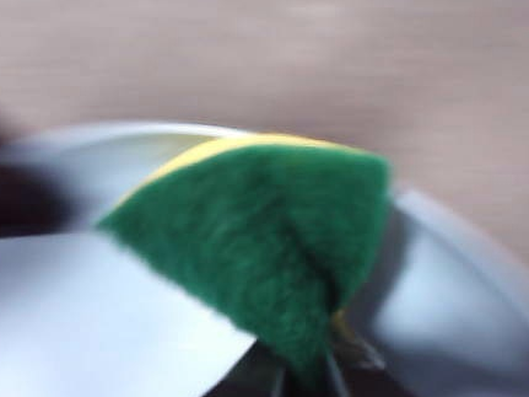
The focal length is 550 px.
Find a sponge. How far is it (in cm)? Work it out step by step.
Pixel: (262, 223)
Opposite edges: (207, 303), (327, 143)
Size in pixels = √((327 − 207)² + (303 − 143)²) = 200 px
True size ≈ 4.6 cm
Distance = focal length × true size / size in pixels = 550 × 4.6 / 200 = 12.7 cm
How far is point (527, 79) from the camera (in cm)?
39.1
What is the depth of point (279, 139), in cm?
13.0
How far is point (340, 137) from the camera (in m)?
0.373
